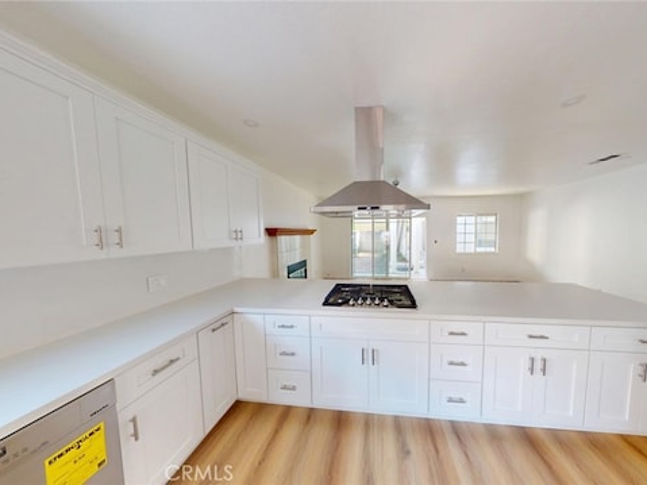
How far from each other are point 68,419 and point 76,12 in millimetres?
1552

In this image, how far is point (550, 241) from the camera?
194 inches

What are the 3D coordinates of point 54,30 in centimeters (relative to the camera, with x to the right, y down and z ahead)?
(-110, -90, 130)

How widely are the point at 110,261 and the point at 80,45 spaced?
1155mm

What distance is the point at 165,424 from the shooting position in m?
1.54

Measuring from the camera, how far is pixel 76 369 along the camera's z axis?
50.9 inches

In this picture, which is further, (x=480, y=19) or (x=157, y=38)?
(x=157, y=38)

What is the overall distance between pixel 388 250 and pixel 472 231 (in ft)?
7.61

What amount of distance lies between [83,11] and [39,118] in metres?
0.45

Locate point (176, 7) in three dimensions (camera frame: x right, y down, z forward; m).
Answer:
(-0.54, -0.91, 1.11)

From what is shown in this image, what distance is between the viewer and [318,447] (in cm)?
169

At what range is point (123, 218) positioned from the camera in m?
1.56

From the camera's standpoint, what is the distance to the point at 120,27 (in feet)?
4.07

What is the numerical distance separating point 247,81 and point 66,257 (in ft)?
4.06

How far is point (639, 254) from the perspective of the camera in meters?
2.97

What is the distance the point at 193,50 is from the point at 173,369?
165 cm

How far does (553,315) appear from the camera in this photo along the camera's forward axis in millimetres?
1474

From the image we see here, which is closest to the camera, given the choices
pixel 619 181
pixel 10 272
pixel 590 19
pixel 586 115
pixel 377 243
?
pixel 590 19

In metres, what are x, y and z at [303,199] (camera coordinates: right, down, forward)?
(-0.31, -0.93, 5.75)

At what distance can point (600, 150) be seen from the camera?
8.07ft

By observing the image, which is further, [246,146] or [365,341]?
[246,146]

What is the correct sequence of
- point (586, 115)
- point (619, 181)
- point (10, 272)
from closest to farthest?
point (10, 272)
point (586, 115)
point (619, 181)

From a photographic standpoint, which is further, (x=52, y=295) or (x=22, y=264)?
(x=52, y=295)
